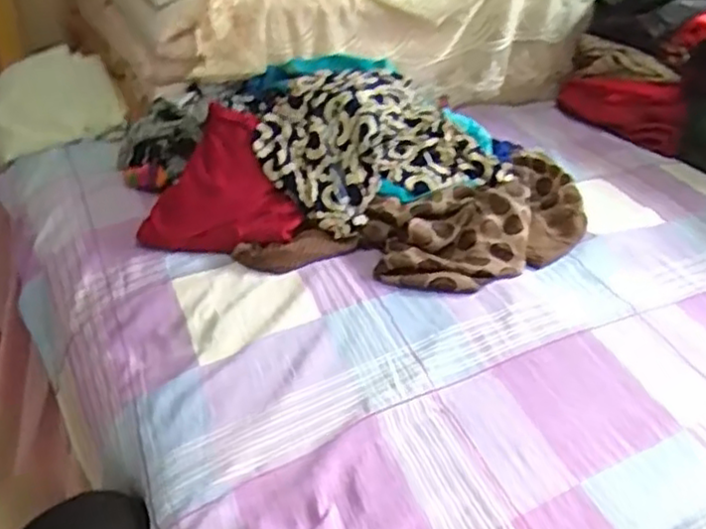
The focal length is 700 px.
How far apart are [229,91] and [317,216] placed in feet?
0.853

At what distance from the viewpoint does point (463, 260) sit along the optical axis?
860mm

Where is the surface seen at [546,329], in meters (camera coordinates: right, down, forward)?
(0.221, 0.074, 0.787)

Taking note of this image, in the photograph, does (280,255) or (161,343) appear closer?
(161,343)

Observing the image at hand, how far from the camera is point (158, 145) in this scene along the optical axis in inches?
37.03

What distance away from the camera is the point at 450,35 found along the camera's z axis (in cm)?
119.1

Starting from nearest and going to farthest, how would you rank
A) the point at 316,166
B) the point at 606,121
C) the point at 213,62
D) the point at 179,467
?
the point at 179,467 → the point at 316,166 → the point at 213,62 → the point at 606,121

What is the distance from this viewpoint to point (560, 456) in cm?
64.3

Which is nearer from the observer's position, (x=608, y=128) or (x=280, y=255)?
(x=280, y=255)

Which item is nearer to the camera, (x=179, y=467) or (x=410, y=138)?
(x=179, y=467)

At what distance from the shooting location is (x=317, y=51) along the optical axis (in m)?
1.096

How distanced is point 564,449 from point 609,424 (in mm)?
60

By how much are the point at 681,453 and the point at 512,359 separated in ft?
0.606

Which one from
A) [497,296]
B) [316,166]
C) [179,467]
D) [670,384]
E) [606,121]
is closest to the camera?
[179,467]

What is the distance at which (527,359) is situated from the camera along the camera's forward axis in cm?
74.7

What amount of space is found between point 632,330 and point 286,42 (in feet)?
2.152

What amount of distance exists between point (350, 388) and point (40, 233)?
1.611ft

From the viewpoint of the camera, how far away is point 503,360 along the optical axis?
2.444ft

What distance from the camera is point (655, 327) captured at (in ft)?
2.675

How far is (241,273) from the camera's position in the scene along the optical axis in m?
0.826

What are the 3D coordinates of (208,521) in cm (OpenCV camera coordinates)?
(-11.7, 20.8, 57.7)

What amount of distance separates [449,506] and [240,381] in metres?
0.232

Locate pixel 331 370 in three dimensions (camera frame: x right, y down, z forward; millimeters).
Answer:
(-22, 108, 714)
